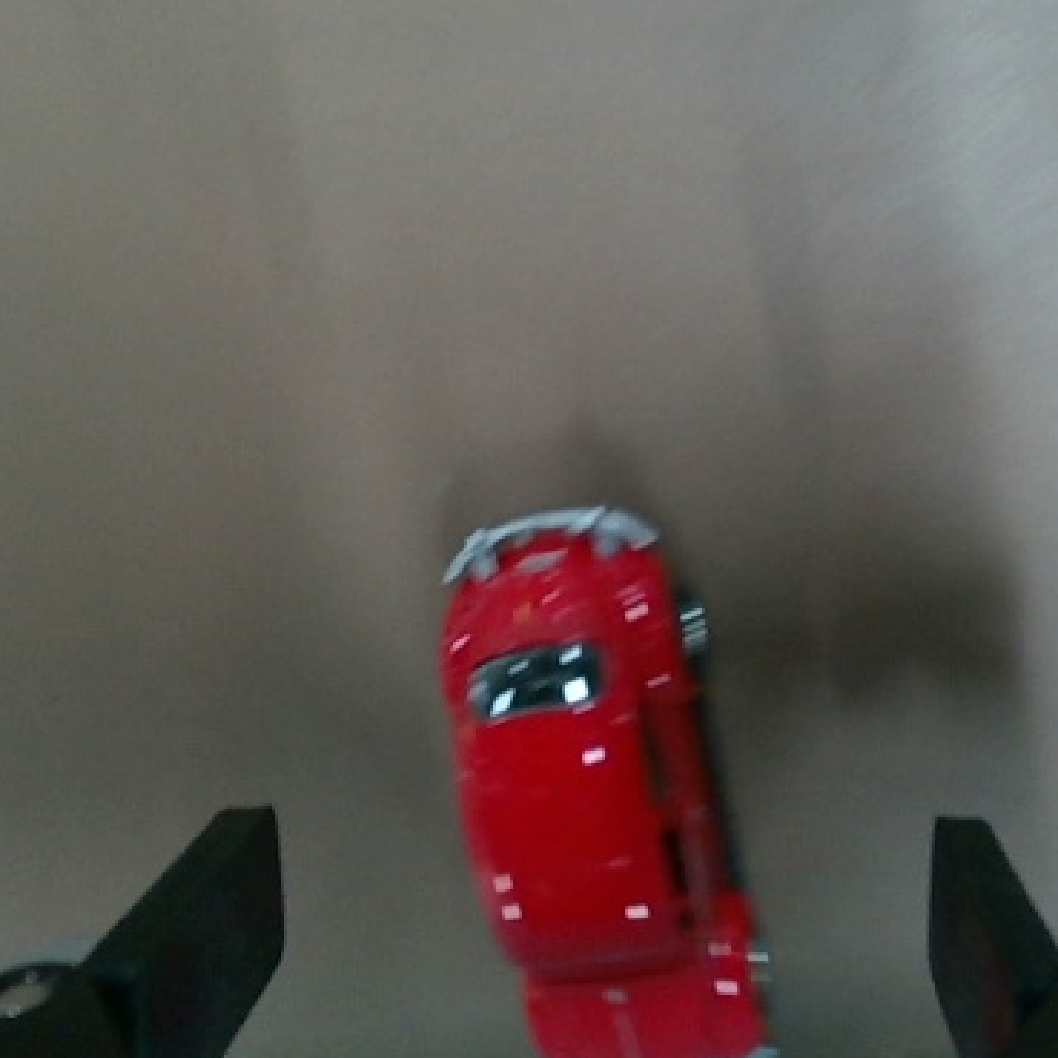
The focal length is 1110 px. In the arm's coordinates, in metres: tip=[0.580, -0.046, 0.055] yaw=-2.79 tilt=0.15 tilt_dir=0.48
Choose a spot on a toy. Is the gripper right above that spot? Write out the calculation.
Toy: pixel (572, 649)
Where the gripper would land: (646, 770)
Offset right in the picture ≈ -0.013 m
Offset up in the picture ≈ 0.020 m
Picture right, in the arm's axes = (cos(yaw), sin(yaw)) = (cos(-2.79), sin(-2.79)) = (-0.939, -0.344)
Picture up, in the arm's axes = (-sin(yaw), cos(yaw)) = (0.344, -0.939)
Move = offset right * picture right + offset up * picture up = -0.013 * (-0.939, -0.344) + 0.020 * (0.344, -0.939) = (0.019, -0.014) m
Target = tip + move = (0.580, -0.046) + (0.019, -0.014) = (0.599, -0.060) m
Distance to move = sqrt(0.019^2 + (-0.014)^2) = 0.024 m
Lined up (within 0.02 m)? 0.024 >= 0.02, so no
